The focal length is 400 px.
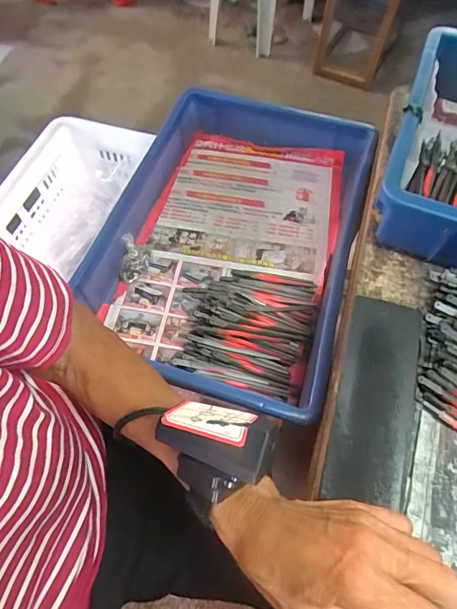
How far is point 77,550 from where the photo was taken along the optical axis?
303 mm

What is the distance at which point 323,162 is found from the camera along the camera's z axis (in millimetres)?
587

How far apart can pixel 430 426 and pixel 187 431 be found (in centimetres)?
20.3

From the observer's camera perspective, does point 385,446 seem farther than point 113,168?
No

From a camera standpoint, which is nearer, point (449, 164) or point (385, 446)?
point (385, 446)

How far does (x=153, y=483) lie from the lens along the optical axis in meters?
0.372

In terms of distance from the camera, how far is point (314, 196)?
1.860 ft

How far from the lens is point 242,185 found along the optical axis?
1.882 feet

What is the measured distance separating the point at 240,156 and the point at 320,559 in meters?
0.538

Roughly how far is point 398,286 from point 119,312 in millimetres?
311

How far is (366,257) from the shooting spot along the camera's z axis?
39.2cm

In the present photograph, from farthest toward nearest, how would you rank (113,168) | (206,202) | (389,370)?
1. (113,168)
2. (206,202)
3. (389,370)

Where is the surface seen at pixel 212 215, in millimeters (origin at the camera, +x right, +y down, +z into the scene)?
(-22, -122, 545)

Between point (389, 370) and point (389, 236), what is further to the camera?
point (389, 236)

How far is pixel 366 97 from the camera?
3.860 ft

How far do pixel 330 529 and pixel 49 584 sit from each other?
20.5cm

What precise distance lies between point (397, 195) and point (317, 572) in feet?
0.906

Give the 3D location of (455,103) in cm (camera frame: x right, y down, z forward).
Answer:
(27.9, -24.7, 49.2)

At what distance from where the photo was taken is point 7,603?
0.248 m

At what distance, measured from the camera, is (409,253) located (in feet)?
1.279

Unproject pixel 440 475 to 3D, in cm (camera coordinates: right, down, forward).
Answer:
(16.0, 12.9, 30.1)

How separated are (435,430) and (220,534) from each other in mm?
190

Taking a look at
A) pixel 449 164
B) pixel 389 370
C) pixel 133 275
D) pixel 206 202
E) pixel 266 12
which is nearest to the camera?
pixel 389 370
